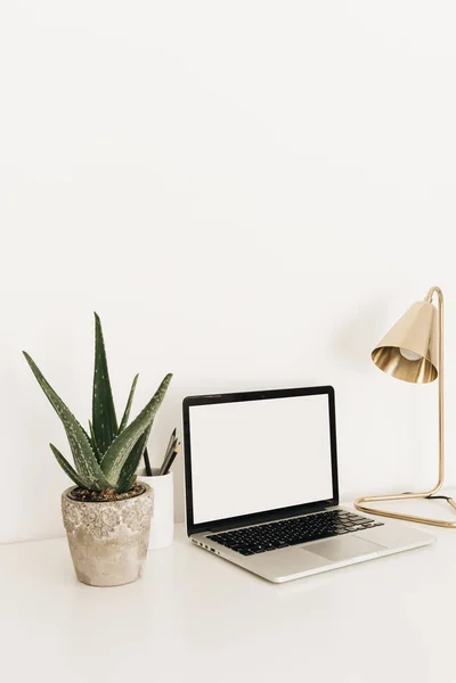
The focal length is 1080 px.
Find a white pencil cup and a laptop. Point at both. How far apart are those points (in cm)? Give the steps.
White pencil cup: pixel (161, 509), depth ≈ 169.7 cm
Laptop: pixel (275, 486), depth ≈ 181.5 cm
Difference across the image ≈ 18.6 cm
Depth difference = 181.5 − 169.7 = 11.8 cm
Straight-line distance = √(difference across the image² + depth difference²) = √(18.6² + 11.8²) = 22.0 cm
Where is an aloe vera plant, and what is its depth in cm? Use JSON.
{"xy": [105, 433], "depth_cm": 161.7}
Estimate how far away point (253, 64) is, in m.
1.882
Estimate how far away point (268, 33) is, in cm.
189.1
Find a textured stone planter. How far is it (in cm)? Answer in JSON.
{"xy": [108, 537], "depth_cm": 152.2}
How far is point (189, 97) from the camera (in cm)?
182.9
